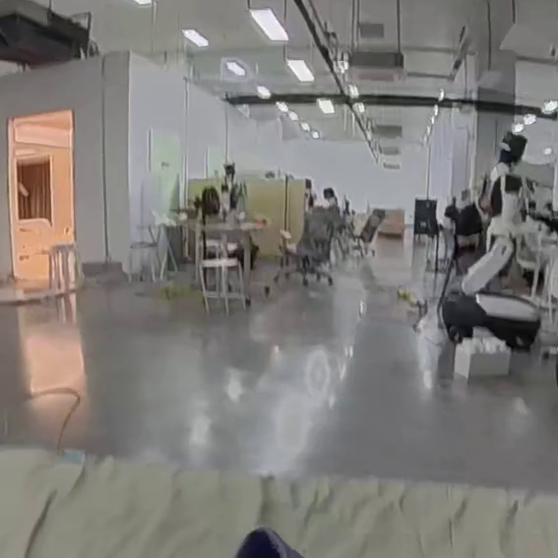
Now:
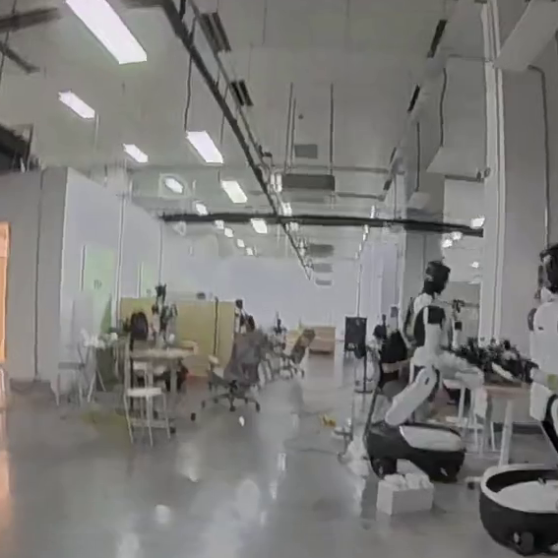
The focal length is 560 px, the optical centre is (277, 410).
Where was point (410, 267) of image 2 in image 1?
[482, 148]
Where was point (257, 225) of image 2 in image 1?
[323, 106]
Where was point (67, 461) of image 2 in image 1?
[142, 334]
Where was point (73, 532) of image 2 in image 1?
[155, 392]
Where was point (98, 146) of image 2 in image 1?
[157, 32]
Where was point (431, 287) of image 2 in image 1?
[507, 158]
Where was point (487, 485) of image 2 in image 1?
out of view
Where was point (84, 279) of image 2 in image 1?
[151, 161]
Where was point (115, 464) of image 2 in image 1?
[190, 335]
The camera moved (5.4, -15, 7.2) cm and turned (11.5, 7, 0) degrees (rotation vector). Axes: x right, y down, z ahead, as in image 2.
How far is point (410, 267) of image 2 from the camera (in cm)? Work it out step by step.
Match in image 1: (482, 148)
Lens distortion: too large to triangulate
Depth ≈ 694.4 cm
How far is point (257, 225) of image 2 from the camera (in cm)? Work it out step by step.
Match in image 1: (323, 106)
Lens distortion: too large to triangulate
Depth ≈ 725.2 cm
